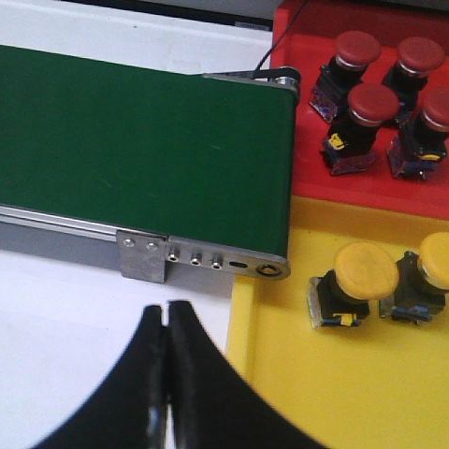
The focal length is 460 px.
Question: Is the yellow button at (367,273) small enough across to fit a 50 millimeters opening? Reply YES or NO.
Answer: YES

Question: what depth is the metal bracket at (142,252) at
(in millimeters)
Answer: 313 millimeters

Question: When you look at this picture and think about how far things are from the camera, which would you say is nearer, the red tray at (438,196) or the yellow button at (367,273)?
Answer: the yellow button

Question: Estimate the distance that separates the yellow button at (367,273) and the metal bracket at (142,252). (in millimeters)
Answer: 141 millimeters

